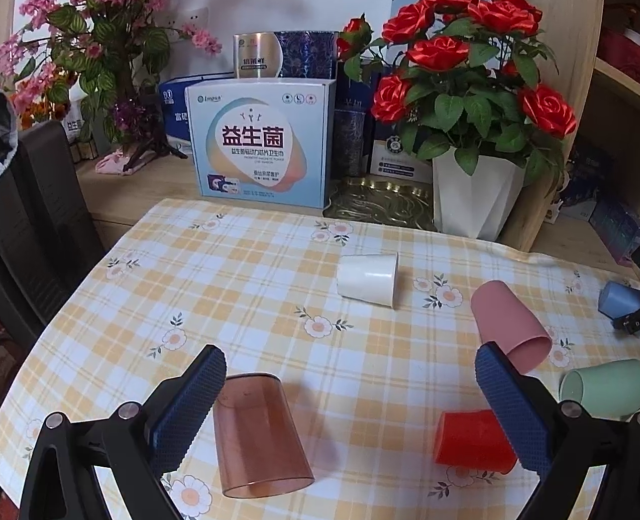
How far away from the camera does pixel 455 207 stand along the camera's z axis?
0.459m

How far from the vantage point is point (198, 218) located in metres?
0.517

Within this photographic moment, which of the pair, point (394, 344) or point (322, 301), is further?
point (322, 301)

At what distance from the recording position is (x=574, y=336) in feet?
1.057

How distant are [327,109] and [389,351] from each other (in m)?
0.383

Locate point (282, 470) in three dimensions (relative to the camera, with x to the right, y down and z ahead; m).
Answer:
(-0.029, 0.141, 0.173)

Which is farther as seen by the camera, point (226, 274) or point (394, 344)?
point (226, 274)

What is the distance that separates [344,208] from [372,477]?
0.476m

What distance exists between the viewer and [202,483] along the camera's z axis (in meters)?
0.207

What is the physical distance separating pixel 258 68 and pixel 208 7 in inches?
14.28

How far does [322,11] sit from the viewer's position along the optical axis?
575mm

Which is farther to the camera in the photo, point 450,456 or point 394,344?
point 394,344

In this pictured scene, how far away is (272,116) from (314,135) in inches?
3.23

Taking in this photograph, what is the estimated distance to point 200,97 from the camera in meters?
0.492

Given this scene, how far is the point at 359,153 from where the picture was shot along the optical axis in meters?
0.651

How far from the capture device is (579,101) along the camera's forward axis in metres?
0.264

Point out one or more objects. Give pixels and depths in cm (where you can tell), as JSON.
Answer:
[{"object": "clear brown cup", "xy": [259, 440]}, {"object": "green cup", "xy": [604, 387]}, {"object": "pink cup", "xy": [509, 324], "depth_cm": 27.5}, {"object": "red cup", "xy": [470, 440], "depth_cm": 19.5}, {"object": "light blue box", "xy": [259, 144], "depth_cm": 53.3}, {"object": "dark chair", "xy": [34, 224]}]

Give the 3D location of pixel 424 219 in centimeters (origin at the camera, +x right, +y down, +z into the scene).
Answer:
(20.3, -7.9, 57.5)
